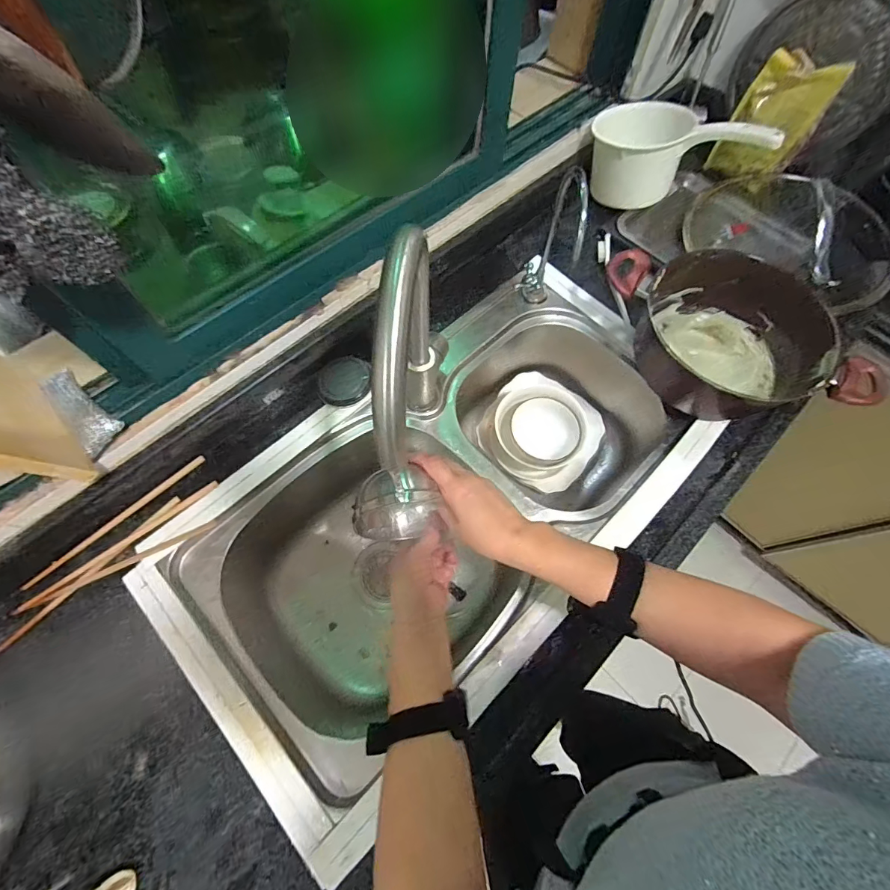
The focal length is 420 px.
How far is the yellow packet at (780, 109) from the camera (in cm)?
69.5
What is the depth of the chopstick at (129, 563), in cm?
50.3
